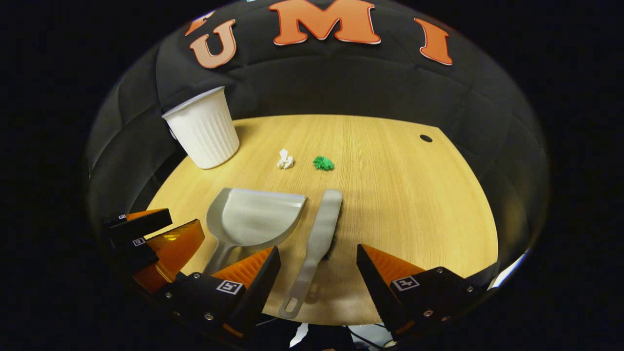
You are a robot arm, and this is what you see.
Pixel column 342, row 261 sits 21.6 centimetres from the camera.
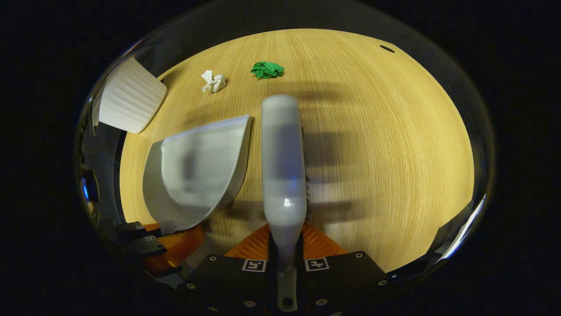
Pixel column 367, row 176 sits 13.4 centimetres from the camera.
